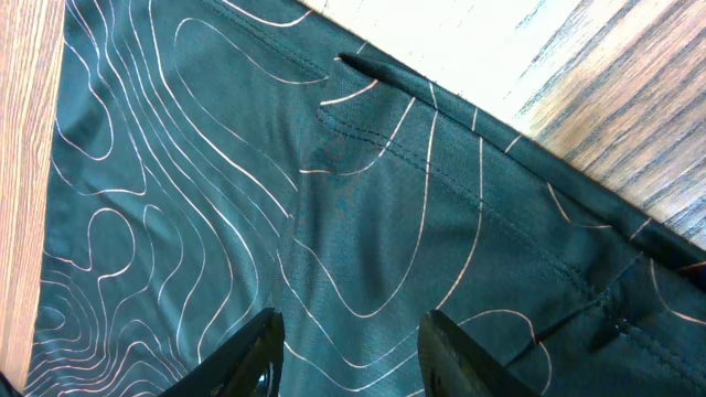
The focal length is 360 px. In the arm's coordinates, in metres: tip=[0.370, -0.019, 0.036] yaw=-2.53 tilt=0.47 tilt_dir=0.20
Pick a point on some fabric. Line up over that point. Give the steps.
Fabric: pixel (280, 178)
Spot straight below the gripper: (400, 264)
Error right in the image ~ -0.054 m
Error up in the image ~ 0.028 m
Image right, in the arm's axes = (cos(yaw), sin(yaw)) = (cos(-2.53), sin(-2.53)) = (-0.819, -0.574)
Image up, in the arm's axes = (-sin(yaw), cos(yaw)) = (0.574, -0.819)
Move = error right * image right + error up * image up = -0.054 * (-0.819, -0.574) + 0.028 * (0.574, -0.819) = (0.060, 0.008) m
Target = tip + move = (0.370, -0.019) + (0.060, 0.008) = (0.430, -0.011) m
Length of the move = sqrt(0.060**2 + 0.008**2) = 0.061 m
Already lined up (within 0.02 m)? 0.061 >= 0.02, so no
